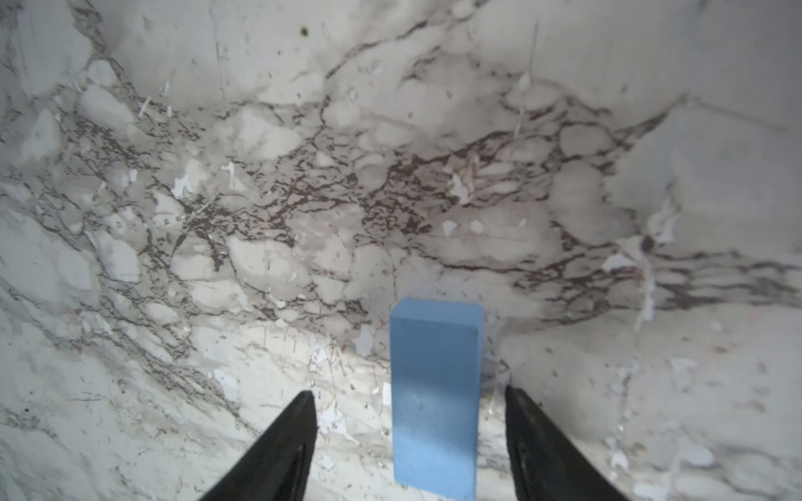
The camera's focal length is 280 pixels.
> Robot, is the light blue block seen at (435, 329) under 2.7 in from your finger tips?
Yes
